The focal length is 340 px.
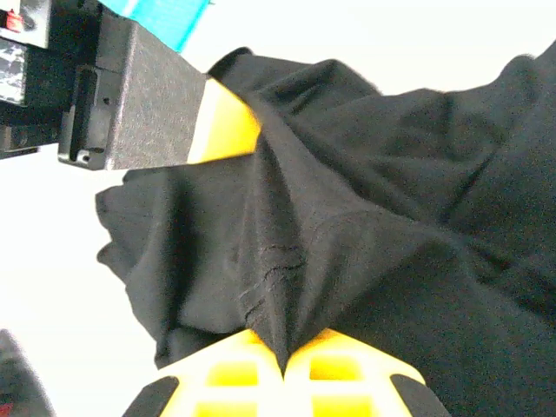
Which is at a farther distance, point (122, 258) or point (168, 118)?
point (122, 258)

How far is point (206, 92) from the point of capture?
138 mm

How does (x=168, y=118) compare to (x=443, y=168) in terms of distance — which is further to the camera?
(x=443, y=168)

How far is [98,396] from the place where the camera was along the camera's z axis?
34.0 centimetres

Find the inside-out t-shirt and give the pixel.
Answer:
(391, 226)

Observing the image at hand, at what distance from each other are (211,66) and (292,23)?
0.133m

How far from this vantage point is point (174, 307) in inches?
8.20

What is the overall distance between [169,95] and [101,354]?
13.33 inches

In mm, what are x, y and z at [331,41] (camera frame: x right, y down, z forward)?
(59, -188, 378)

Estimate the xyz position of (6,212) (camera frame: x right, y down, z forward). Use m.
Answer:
(-0.517, 0.007, 0.636)

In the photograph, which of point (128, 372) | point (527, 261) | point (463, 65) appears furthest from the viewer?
point (128, 372)

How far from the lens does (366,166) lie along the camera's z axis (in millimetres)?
238

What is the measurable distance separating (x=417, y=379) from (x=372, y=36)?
36.2cm

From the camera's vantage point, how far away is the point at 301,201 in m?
0.104

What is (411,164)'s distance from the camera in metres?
0.228

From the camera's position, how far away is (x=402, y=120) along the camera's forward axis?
0.855ft

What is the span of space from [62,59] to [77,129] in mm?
29

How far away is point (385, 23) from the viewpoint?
346 mm
